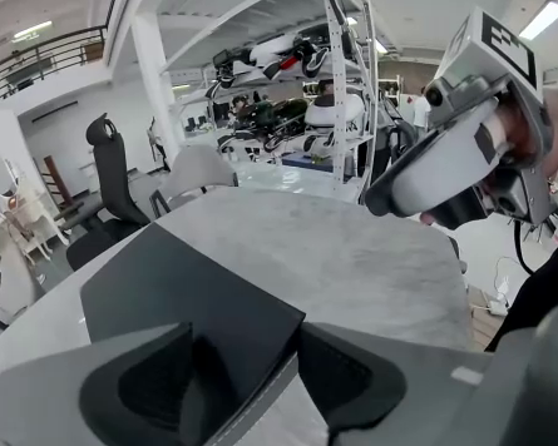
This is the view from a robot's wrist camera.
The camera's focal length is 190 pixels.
More than 200 centimetres between the camera and pixel [112, 176]? no
Checking: how far is pixel [79, 165] from my camera right now? roughly 305.4 centimetres
Not the pixel distance, the real one: how far is pixel [112, 176] from pixel [79, 165]? roughly 455.3 centimetres
How much distance separates the camera from pixel [335, 317]? roughly 21.9 centimetres
Say how far pixel [344, 82] is from pixel [335, 317]. roughly 91.2 centimetres
In this image, is pixel [344, 82] over 50 centimetres away from the camera? yes
Need depth of pixel [289, 69] from the camera. roughly 78.2 centimetres
How far does pixel [78, 176] lie from the point of view of this shot? roughly 309.4 centimetres
